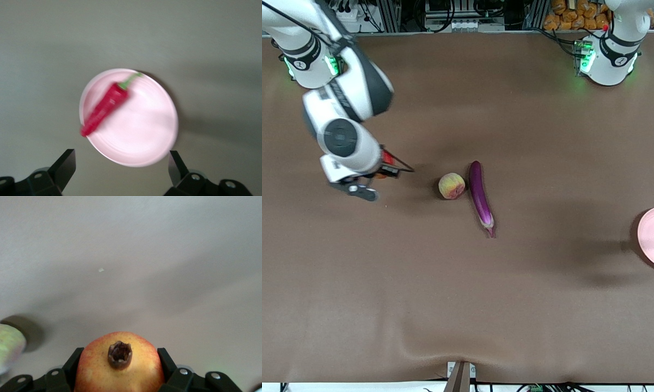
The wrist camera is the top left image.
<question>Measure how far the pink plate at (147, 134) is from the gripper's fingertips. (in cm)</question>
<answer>16.0 centimetres</answer>
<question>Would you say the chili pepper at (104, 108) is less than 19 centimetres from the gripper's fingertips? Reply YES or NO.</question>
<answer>YES</answer>
